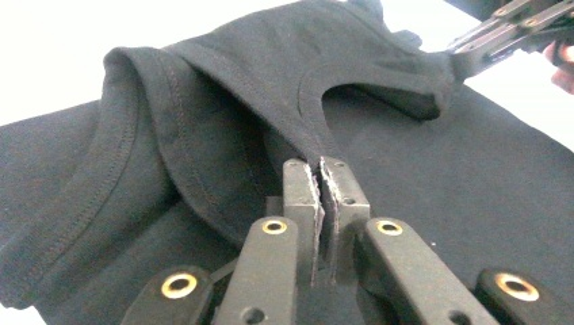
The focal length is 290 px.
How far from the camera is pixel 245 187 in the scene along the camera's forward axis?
0.167 meters

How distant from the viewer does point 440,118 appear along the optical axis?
10.33 inches

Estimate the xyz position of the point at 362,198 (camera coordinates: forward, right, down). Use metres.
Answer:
(0.085, 0.022, 0.010)

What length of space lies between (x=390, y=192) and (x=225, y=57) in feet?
0.443

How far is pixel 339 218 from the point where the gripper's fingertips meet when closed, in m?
0.033

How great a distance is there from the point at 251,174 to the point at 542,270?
0.635 feet

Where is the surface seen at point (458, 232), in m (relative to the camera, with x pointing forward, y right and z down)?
(0.190, 0.111, 0.045)

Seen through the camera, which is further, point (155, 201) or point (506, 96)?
point (506, 96)

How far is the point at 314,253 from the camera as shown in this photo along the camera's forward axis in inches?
3.27

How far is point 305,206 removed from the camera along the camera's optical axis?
0.081 m

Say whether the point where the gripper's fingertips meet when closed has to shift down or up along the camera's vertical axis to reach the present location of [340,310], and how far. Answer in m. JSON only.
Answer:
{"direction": "down", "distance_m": 0.062}

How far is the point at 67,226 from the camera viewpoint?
0.334 feet

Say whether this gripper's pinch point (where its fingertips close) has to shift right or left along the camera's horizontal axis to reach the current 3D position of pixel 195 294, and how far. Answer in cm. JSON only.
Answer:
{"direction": "left", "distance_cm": 2.6}

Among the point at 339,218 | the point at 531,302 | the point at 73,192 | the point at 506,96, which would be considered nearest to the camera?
the point at 531,302

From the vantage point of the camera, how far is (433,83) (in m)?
0.221

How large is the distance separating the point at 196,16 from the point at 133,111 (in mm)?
175

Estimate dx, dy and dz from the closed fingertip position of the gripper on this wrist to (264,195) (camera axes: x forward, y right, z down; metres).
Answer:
(0.055, -0.022, 0.011)

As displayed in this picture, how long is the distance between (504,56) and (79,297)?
0.924 feet

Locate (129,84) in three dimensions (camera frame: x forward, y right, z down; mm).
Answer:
(147, -79, -39)

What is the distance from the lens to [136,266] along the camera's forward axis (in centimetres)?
11.8

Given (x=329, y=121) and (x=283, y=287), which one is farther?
(x=329, y=121)

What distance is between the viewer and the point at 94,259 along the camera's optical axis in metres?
0.110

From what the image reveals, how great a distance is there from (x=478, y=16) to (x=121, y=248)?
560 mm

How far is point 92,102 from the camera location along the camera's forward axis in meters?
0.153

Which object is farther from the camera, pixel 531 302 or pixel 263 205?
pixel 263 205

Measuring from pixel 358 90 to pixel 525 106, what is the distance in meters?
0.224

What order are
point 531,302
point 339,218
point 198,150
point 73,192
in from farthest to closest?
point 198,150, point 73,192, point 339,218, point 531,302
